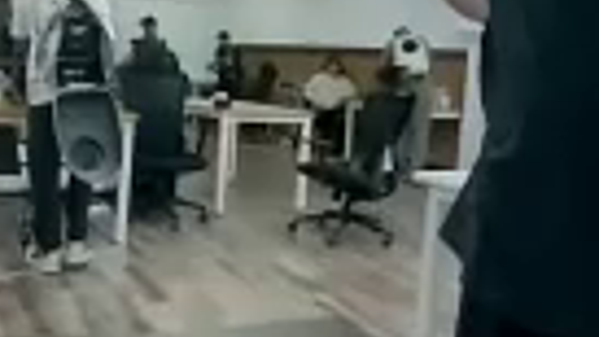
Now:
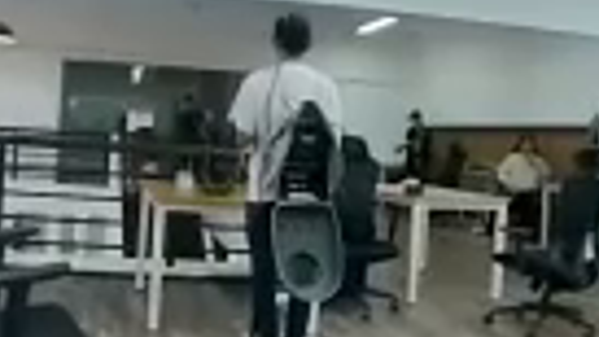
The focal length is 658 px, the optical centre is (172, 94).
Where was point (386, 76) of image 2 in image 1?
out of view
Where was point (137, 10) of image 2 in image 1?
out of view
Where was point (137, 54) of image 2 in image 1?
out of view
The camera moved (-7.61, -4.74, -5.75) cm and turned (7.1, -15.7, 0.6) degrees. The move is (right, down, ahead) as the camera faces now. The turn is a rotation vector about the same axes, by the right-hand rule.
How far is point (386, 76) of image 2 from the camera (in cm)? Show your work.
Same point in image 1: out of view, so can't triangulate
Estimated depth ≈ 589.5 cm
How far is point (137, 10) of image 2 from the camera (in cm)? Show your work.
Same point in image 1: out of view, so can't triangulate
Estimated depth ≈ 596.0 cm
